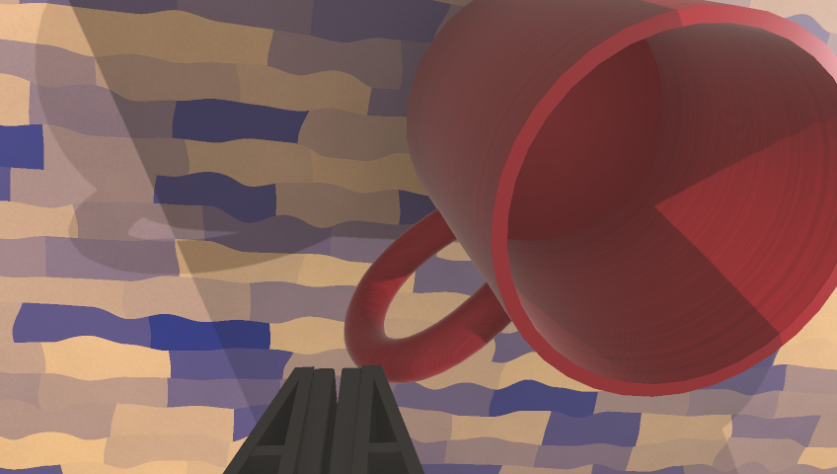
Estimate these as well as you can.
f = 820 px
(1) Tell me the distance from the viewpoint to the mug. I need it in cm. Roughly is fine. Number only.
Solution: 24
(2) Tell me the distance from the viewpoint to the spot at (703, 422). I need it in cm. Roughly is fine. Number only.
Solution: 29
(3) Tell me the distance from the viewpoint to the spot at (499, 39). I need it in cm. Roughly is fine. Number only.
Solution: 18
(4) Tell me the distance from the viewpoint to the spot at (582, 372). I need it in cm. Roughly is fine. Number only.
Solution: 16
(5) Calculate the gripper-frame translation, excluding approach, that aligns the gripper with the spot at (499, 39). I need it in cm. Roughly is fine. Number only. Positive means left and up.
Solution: -3, 2
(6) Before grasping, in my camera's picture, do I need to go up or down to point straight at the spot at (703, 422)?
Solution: down
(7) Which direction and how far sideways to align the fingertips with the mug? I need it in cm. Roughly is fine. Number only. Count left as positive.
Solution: -7
